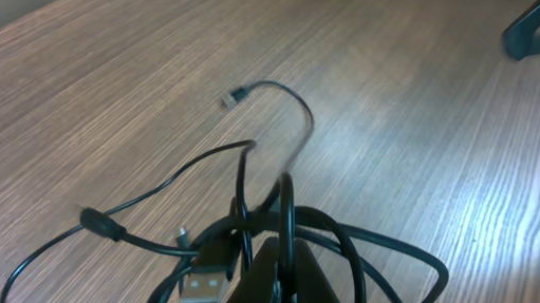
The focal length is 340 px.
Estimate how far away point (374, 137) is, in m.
0.43
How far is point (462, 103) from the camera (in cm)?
51.1
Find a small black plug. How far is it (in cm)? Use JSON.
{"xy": [96, 222], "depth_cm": 29.6}
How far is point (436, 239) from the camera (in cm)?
39.5
